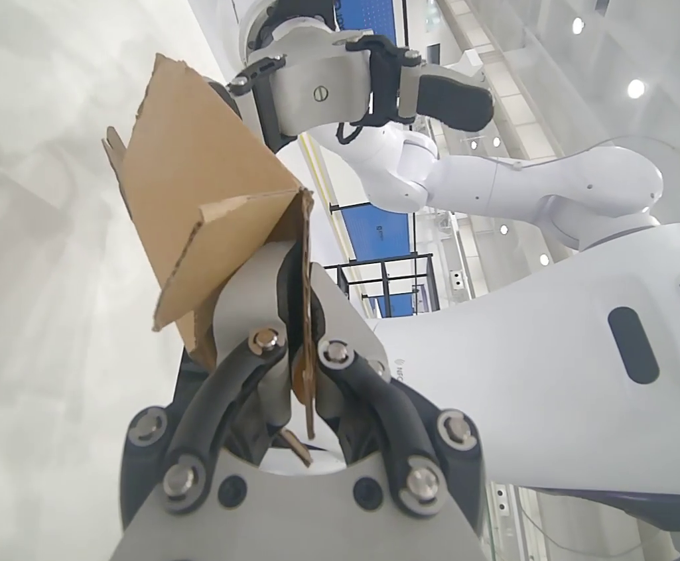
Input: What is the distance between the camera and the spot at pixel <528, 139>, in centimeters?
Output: 476.5 centimeters or so.
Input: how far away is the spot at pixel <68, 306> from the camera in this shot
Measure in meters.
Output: Roughly 0.217 meters from the viewpoint.
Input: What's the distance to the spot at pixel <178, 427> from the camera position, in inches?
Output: Maybe 2.6 inches.
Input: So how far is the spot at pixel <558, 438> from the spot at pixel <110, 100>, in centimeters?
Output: About 54.0 centimeters apart.
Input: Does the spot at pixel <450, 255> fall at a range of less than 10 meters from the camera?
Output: Yes
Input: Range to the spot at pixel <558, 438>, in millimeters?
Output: Somewhere near 319 millimeters.
